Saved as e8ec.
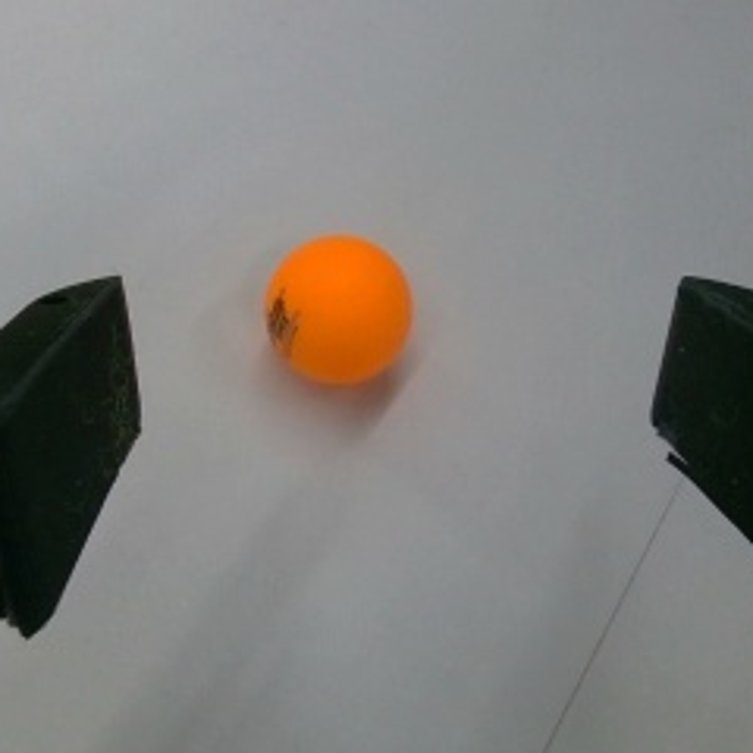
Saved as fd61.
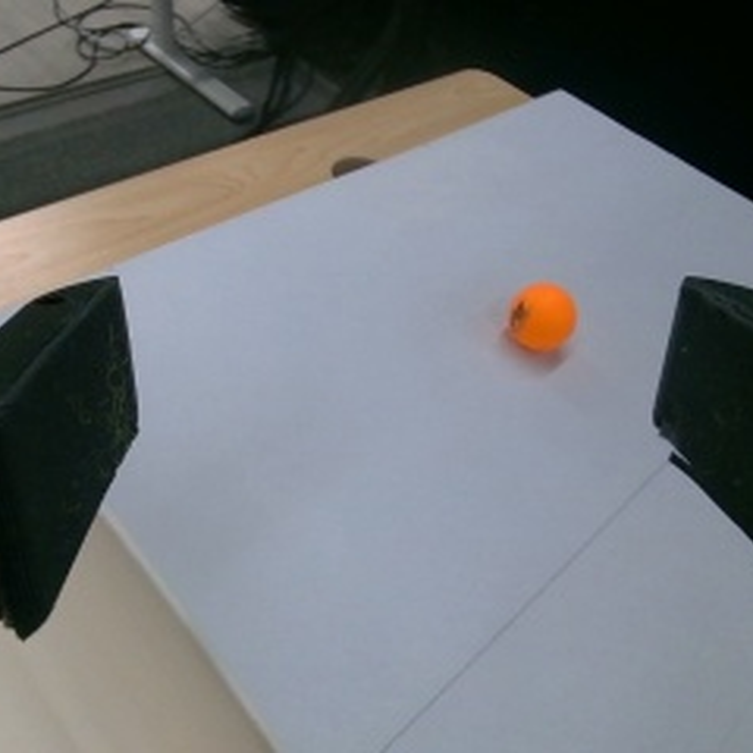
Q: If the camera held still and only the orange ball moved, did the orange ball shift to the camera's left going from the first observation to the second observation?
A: no
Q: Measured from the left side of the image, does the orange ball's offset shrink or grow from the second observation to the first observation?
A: shrink
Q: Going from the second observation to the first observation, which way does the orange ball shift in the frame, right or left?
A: left
